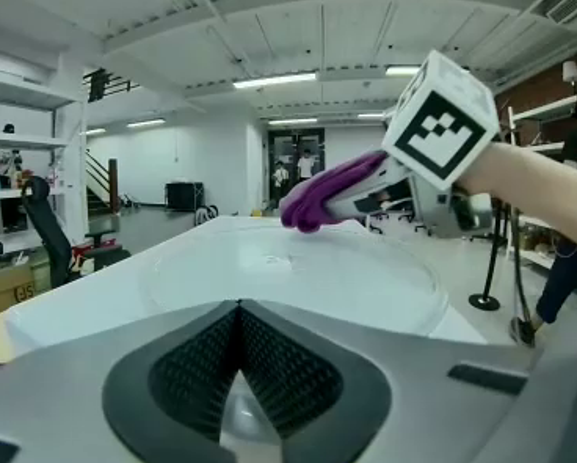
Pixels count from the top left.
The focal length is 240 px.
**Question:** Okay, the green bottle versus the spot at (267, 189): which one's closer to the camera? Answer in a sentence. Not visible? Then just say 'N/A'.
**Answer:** N/A

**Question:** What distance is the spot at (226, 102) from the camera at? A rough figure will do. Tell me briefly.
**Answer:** Maybe 14 feet.

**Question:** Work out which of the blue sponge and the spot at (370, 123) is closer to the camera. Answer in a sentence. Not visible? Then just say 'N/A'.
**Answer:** N/A

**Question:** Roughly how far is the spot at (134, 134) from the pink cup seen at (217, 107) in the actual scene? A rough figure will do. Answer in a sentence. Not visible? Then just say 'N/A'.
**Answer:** N/A

